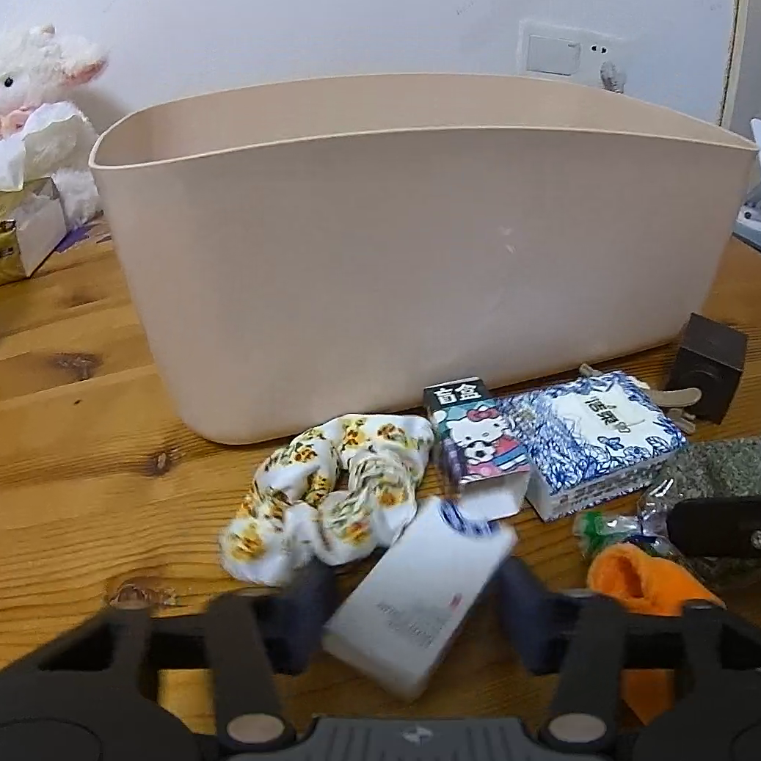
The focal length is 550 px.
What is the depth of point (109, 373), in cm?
25.2
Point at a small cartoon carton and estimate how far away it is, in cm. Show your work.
Location: (483, 460)
Opposite edges: (438, 460), (518, 438)
Size in the image = sqrt((518 - 438)**2 + (460 - 438)**2) = 83 px
Actual size ~ 2.8 cm
Distance = focal length * actual size / size in the image = 550 * 2.8 / 83 = 18.6 cm
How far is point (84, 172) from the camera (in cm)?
42.4
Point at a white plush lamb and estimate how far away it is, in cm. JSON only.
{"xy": [27, 73], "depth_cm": 32.6}
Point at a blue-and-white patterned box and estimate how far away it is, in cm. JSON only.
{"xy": [594, 437], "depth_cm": 18.7}
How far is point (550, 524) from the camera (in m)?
0.187
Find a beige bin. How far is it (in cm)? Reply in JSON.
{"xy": [325, 248], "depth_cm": 15.4}
